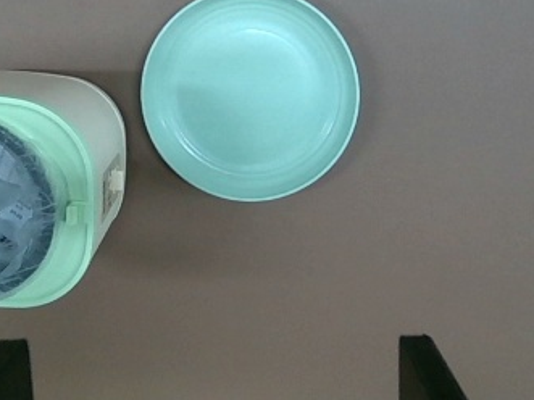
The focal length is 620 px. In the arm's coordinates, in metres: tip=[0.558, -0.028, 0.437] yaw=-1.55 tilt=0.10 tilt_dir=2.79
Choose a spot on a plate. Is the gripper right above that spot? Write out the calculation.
Plate: at (250, 91)
Spot straight below the gripper: (268, 72)
Error right in the image ≈ -0.017 m
Error up in the image ≈ -0.018 m
Image right, in the arm's axes = (cos(yaw), sin(yaw)) = (cos(-1.55), sin(-1.55)) = (0.021, -1.000)
Image up, in the arm's axes = (-sin(yaw), cos(yaw)) = (1.000, 0.021)
Move = error right × image right + error up × image up = -0.017 × (0.021, -1.000) + (-0.018) × (1.000, 0.021) = (-0.018, 0.017) m
New position = tip + move = (0.558, -0.028) + (-0.018, 0.017) = (0.540, -0.011) m
Length of the move = √((-0.018)² + 0.017²) = 0.025 m
Lined up (within 0.02 m)? 0.025 ≥ 0.02, so no
